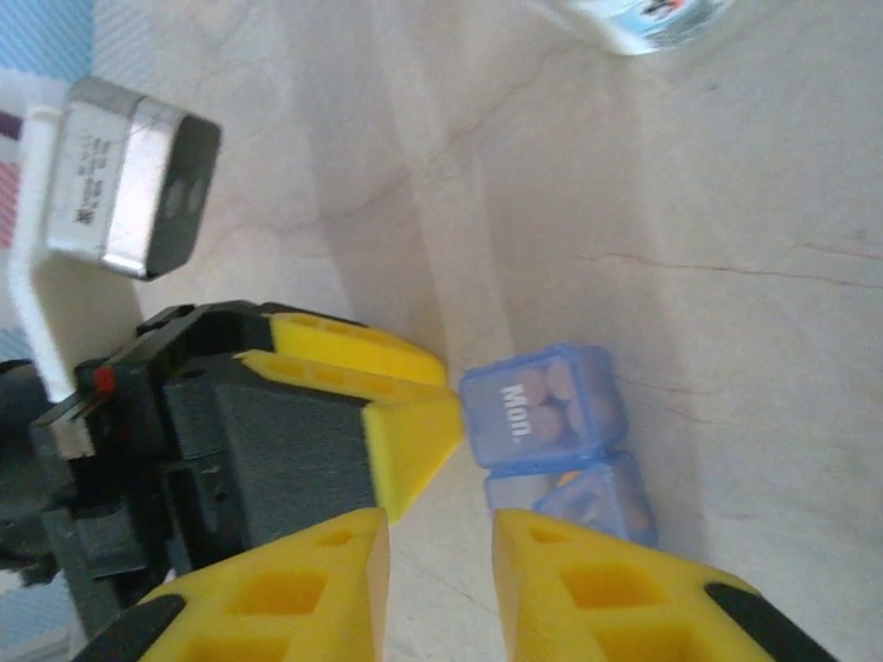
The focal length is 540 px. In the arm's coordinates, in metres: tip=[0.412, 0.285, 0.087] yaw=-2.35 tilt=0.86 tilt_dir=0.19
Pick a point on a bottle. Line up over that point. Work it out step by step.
Bottle: at (647, 21)
Where the gripper would land: (601, 471)
Error right in the picture ≈ 0.014 m
Error up in the picture ≈ 0.104 m
Picture right, in the arm's axes = (cos(yaw), sin(yaw)) = (cos(-2.35), sin(-2.35)) = (-0.703, -0.711)
Picture up, in the arm's axes = (-sin(yaw), cos(yaw)) = (0.711, -0.703)
Move = error right * picture right + error up * picture up = 0.014 * (-0.703, -0.711) + 0.104 * (0.711, -0.703) = (0.064, -0.083) m
New position = tip + move = (0.412, 0.285) + (0.064, -0.083) = (0.476, 0.202) m
Distance to move = sqrt(0.064^2 + (-0.083)^2) = 0.105 m
Lined up before the move (within 0.02 m)? 0.105 >= 0.02, so no
